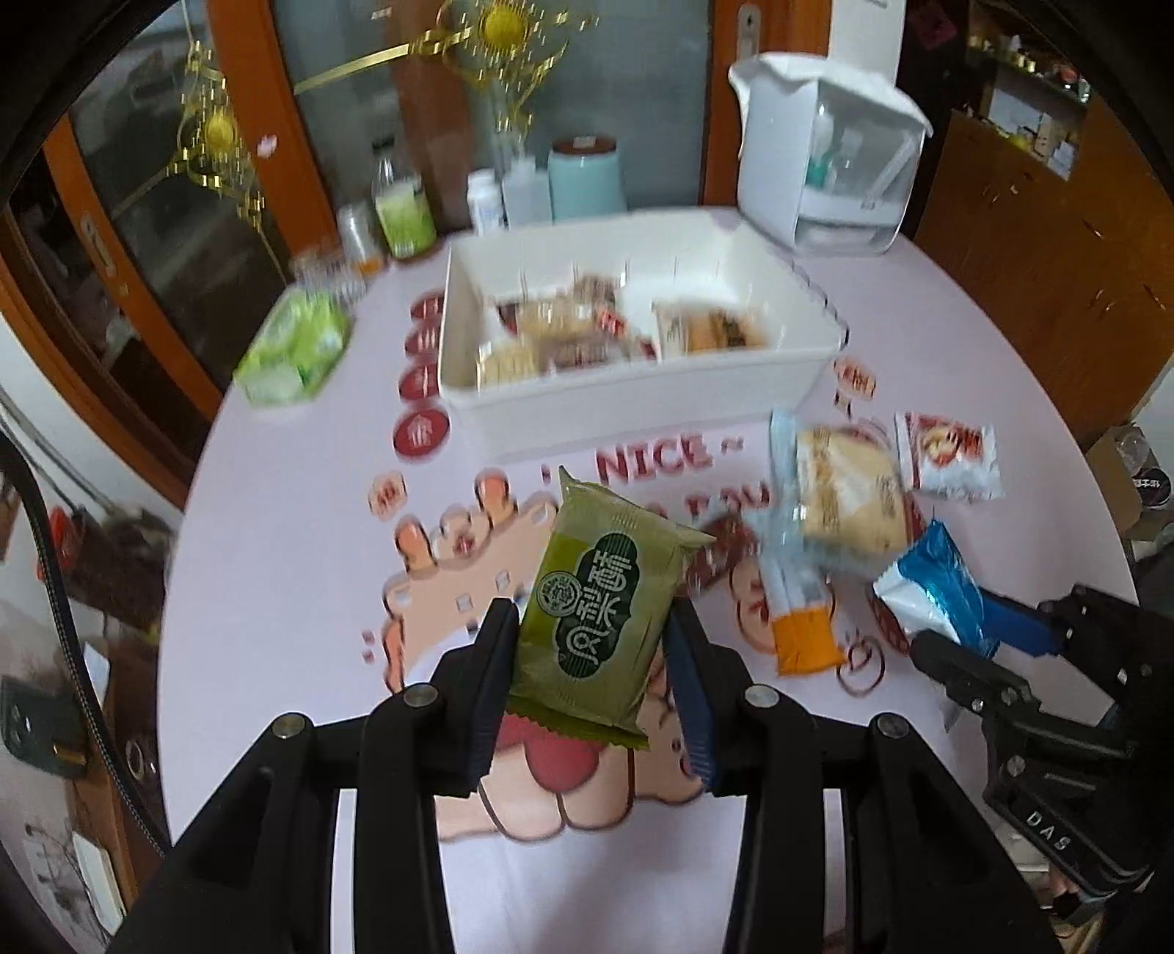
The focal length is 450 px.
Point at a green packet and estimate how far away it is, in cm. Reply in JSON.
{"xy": [613, 561], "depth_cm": 11.4}
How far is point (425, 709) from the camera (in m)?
0.071
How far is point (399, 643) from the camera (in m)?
0.290
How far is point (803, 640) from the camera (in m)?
0.256
